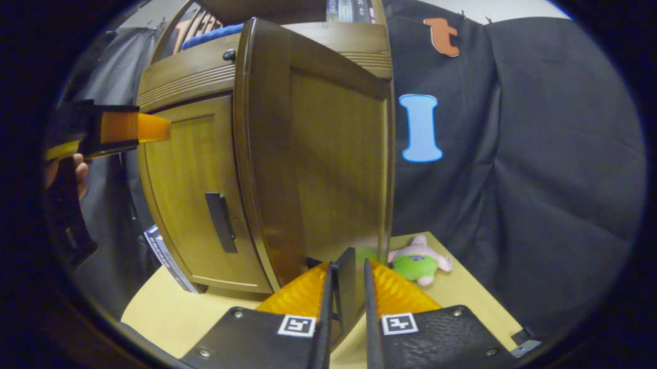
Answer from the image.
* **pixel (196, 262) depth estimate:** 411 mm
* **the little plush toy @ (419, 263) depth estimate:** 499 mm
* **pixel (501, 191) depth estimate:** 697 mm
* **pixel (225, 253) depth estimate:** 400 mm
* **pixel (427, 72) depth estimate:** 620 mm
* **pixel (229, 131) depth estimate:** 306 mm
